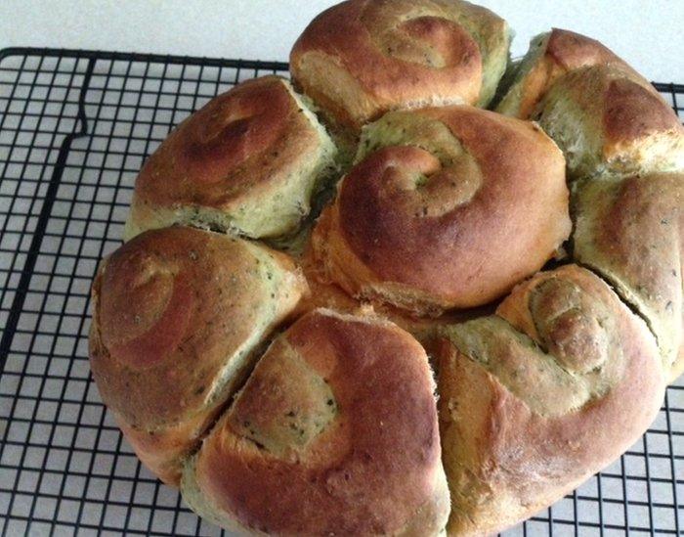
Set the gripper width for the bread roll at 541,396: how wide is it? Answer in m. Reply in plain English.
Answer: Close to 0.097 m.
